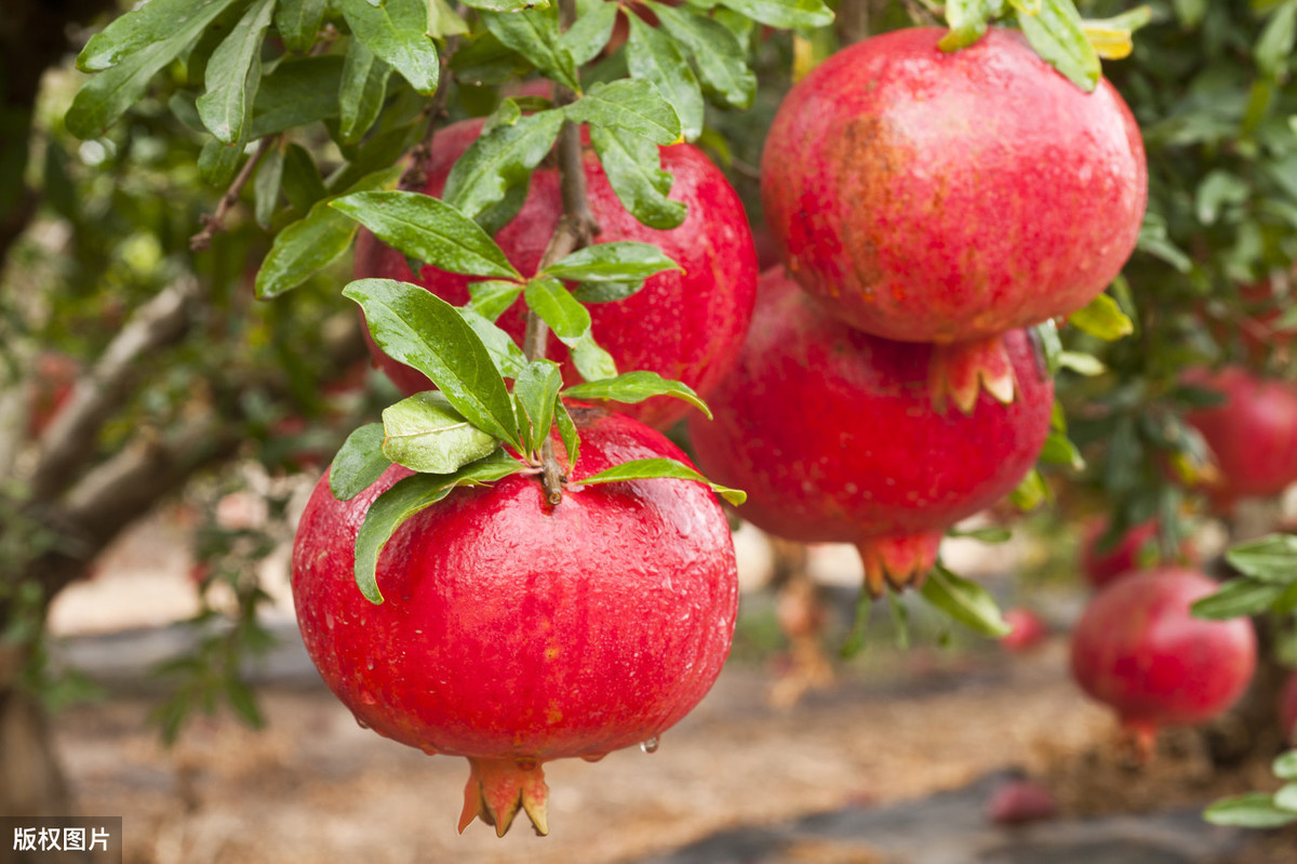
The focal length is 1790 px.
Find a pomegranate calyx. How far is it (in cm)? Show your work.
Position in the image: (505, 794)
Edges: (465, 792), (547, 797)
Size in the image = √((547 - 465)² + (797 - 792)²) = 82 px
True size ≈ 1.8 cm
Depth = focal length × true size / size in the image = 1790 × 1.8 / 82 = 39.3 cm
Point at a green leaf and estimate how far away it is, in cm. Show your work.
Position in the image: (427, 231)
Edges: (333, 199), (520, 275)
Size in the image = √((520 - 333)² + (275 - 199)²) = 202 px
True size ≈ 4.4 cm
Depth = focal length × true size / size in the image = 1790 × 4.4 / 202 = 39.0 cm
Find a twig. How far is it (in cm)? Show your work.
Position in the image: (228, 199)
Edges: (194, 251), (272, 135)
Size in the image = √((272 - 194)² + (251 - 135)²) = 140 px
True size ≈ 3.4 cm
Depth = focal length × true size / size in the image = 1790 × 3.4 / 140 = 43.5 cm
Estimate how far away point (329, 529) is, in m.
0.380
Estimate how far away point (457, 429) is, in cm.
35.8
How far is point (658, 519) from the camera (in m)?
0.377
